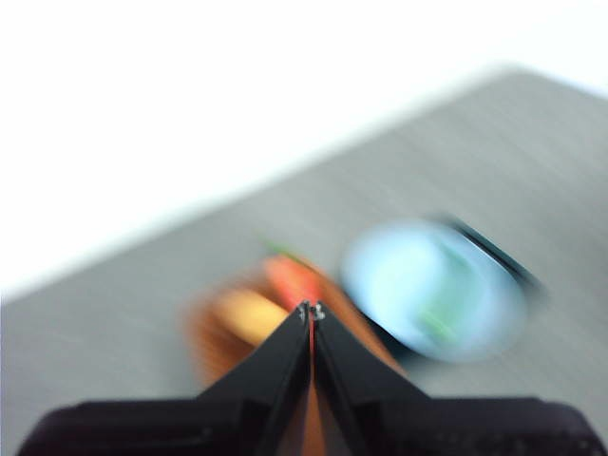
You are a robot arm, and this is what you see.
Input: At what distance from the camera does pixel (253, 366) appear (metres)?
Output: 0.090 m
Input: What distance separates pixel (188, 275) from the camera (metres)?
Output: 0.707 m
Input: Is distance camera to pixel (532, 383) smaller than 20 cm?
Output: no
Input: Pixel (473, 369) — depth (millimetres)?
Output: 523 mm
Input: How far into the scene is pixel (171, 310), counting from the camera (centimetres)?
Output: 65.8 cm
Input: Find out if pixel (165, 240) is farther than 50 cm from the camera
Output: yes
